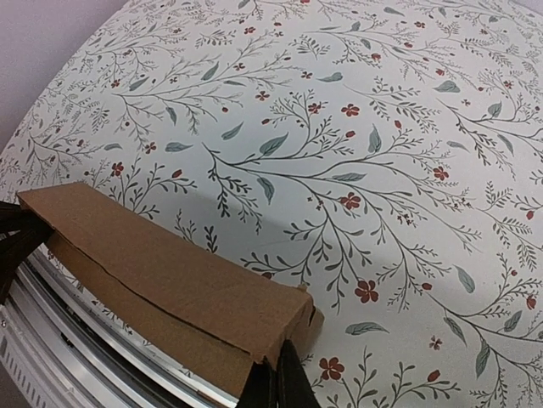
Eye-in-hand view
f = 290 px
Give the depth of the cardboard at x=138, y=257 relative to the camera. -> 130 millimetres
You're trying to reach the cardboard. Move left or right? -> Left
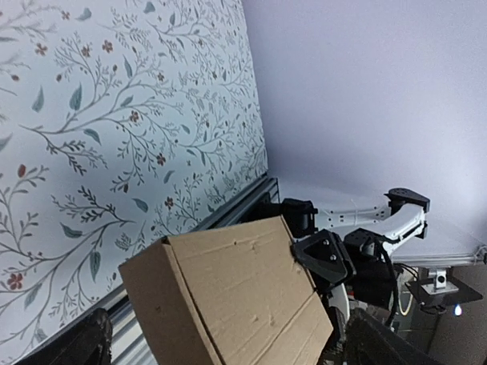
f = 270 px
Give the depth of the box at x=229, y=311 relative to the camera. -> 151 millimetres
